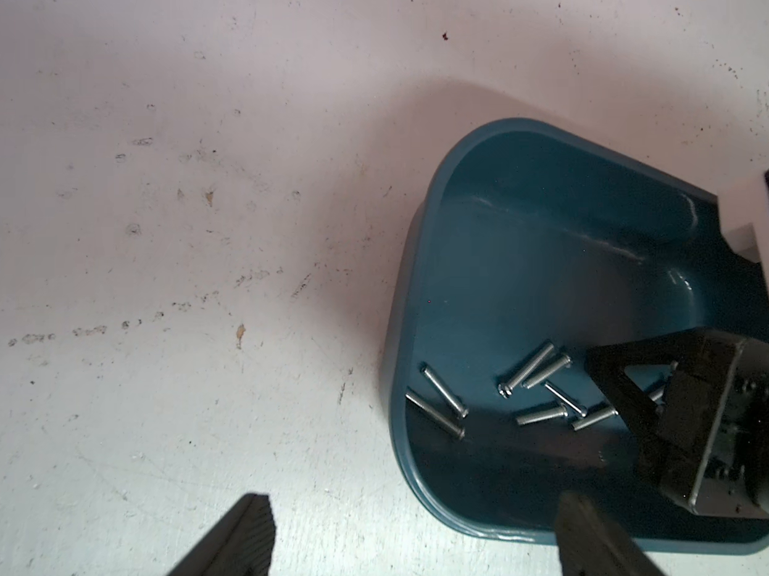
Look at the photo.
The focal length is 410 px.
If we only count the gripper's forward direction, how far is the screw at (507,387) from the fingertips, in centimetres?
12.3 cm

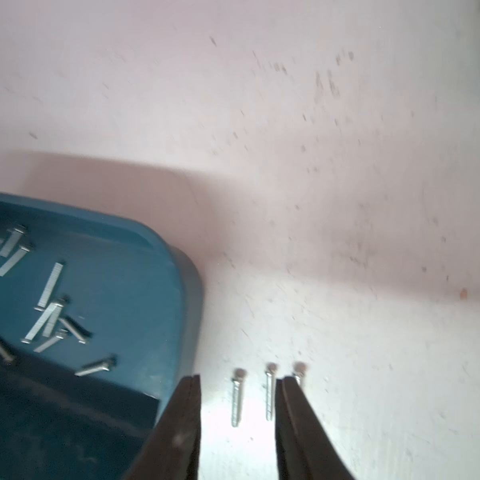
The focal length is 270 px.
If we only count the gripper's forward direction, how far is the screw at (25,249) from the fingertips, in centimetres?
16.0 cm

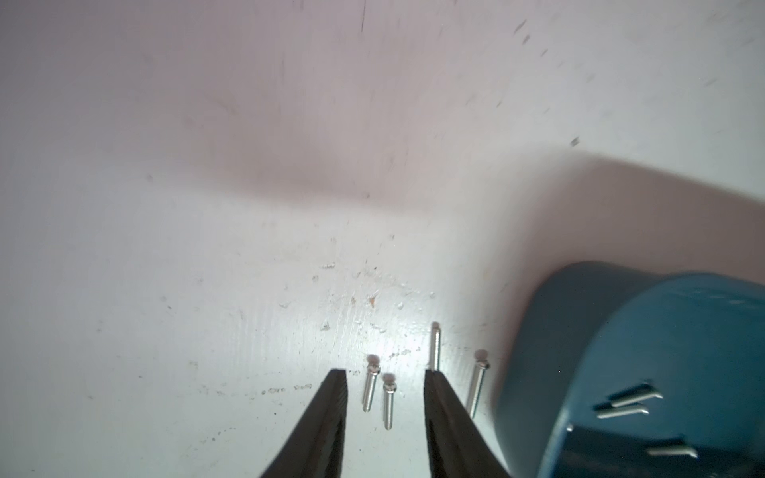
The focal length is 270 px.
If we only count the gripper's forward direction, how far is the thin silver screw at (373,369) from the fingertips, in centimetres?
6.2 cm

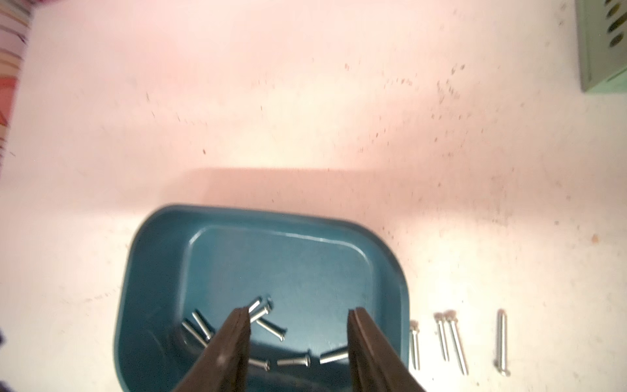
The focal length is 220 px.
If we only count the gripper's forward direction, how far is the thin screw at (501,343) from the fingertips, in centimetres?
5.3 cm

